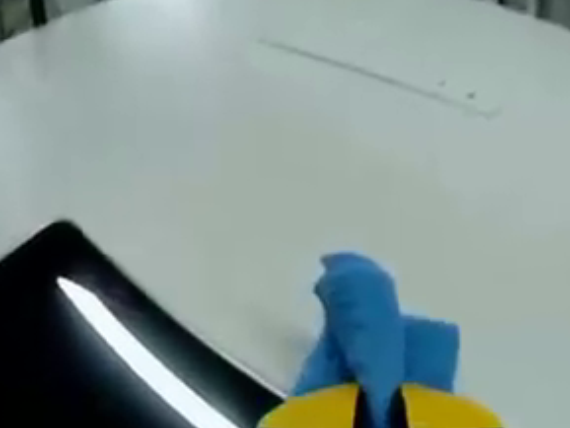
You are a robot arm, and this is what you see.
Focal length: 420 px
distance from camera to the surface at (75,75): 42.5 cm
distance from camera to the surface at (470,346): 18.2 cm
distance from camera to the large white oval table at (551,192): 26.9 cm
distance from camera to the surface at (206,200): 26.4 cm
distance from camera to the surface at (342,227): 24.5 cm
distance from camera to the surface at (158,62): 44.0 cm
